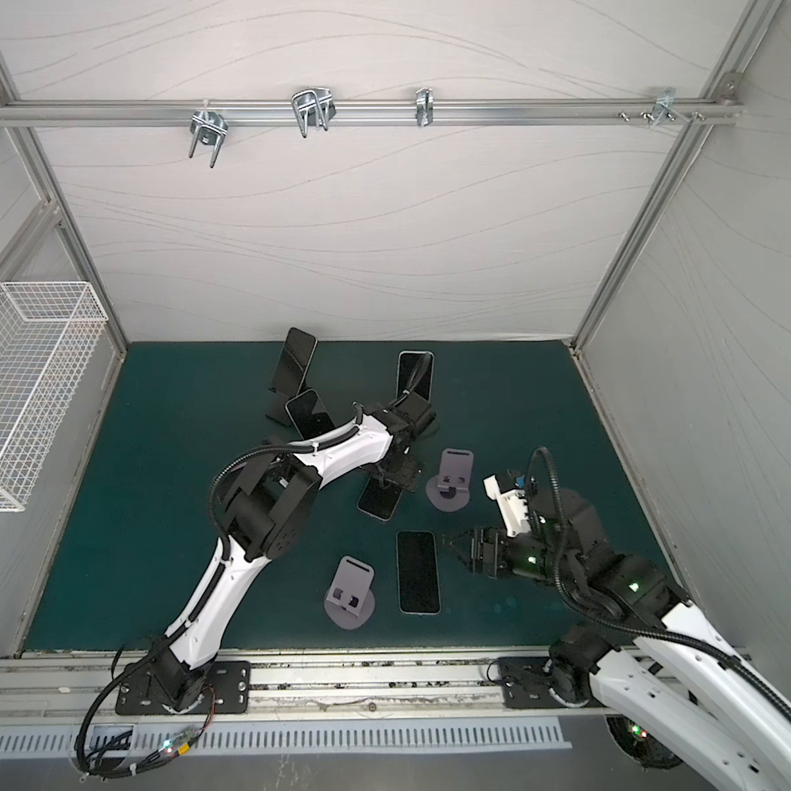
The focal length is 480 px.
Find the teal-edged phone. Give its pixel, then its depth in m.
(415, 597), 0.827 m
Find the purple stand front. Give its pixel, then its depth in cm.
(350, 602), 78.3 cm
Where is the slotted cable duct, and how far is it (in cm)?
(528, 730), 72.5 cm
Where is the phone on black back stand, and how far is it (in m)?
(293, 354), 1.387 m
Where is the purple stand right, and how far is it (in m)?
(449, 490), 0.918 m
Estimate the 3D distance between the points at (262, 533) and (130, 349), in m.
0.854
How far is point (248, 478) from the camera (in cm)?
59.9
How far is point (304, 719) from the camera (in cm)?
73.0
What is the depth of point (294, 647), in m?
0.792
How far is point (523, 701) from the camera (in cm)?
74.7
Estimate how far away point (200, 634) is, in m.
0.626
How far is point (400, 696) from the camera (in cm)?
74.8
